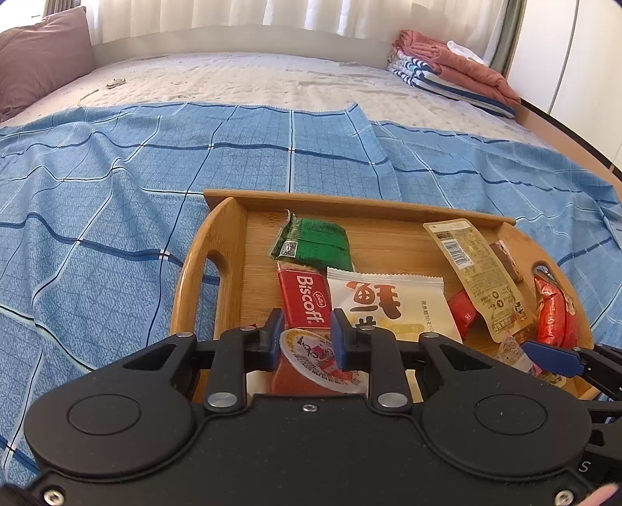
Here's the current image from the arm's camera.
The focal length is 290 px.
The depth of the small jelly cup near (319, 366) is 12.8 cm.
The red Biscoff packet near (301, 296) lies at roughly 18.9 cm from the camera.
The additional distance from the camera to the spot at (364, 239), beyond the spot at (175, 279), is 6.8 cm.
